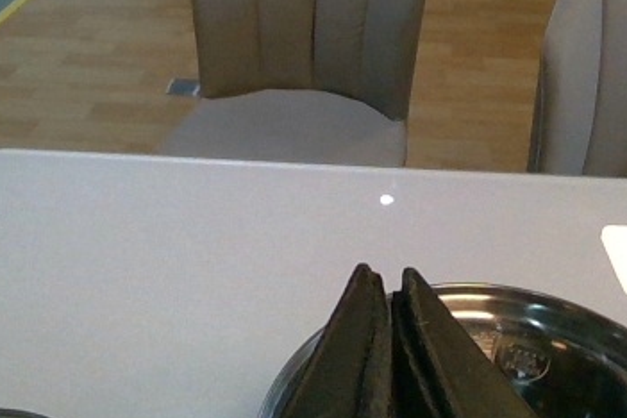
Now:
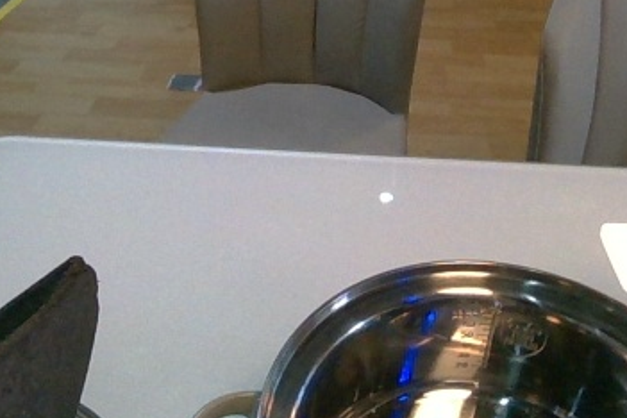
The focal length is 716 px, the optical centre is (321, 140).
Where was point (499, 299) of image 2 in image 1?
[500, 323]
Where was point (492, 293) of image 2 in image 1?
[493, 317]
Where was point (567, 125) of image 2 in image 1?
[567, 133]
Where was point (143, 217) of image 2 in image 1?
[138, 231]
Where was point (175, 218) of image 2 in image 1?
[171, 232]
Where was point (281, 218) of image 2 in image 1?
[278, 232]
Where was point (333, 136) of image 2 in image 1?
[332, 143]
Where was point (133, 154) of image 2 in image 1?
[128, 166]
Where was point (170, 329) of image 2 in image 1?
[165, 348]
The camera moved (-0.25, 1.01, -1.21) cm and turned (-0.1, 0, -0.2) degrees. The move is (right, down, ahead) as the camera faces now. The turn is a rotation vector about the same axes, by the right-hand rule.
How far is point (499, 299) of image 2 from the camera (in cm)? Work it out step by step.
Match in image 1: (500, 323)
Lens distortion: small
Without the rotation = (500, 323) rotated by (0.1, 0, 0.2) degrees = (499, 322)
Shift in y = 322 - 299 = 23 px
Pixels from centre = 322 - 140 = 182 px
Depth = (focal length · move down - pixels from centre · move ahead) / shift = (716 · 1.01 - 182 · (-1.21)) / 23 = (723.16 - (-220.22)) / 23 = 943.38 / 23 = 41.0 cm
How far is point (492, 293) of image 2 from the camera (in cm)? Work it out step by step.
Match in image 1: (493, 317)
Lens distortion: small
Without the rotation = (493, 317) rotated by (0.1, 0, 0.2) degrees = (492, 316)
Shift in y = 316 - 293 = 23 px
Pixels from centre = 316 - 140 = 176 px
Depth = (focal length · move down - pixels from centre · move ahead) / shift = (716 · 1.01 - 176 · (-1.21)) / 23 = (723.16 - (-212.96)) / 23 = 936.12 / 23 = 40.7 cm
